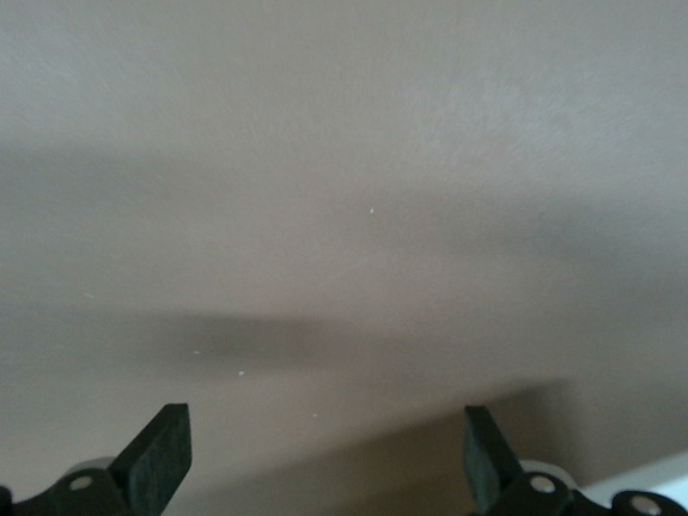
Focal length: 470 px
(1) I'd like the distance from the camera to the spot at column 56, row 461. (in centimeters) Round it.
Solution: Around 25 cm
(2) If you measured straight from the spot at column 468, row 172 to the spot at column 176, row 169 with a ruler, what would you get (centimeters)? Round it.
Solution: Around 14 cm
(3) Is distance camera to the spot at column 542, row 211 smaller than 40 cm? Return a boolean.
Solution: True
